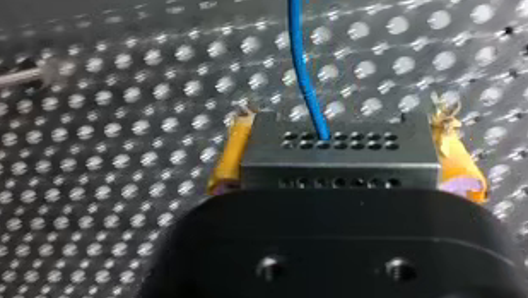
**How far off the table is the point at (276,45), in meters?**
0.000 meters.

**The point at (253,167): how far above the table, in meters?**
0.158 meters.

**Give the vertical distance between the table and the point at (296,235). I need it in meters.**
0.186 meters.

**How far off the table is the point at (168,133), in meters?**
0.000 meters.

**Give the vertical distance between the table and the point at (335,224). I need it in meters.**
0.182 meters.

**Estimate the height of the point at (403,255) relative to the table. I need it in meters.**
0.187 meters.

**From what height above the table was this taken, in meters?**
0.254 meters.

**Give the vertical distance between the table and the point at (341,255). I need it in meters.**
0.189 meters.

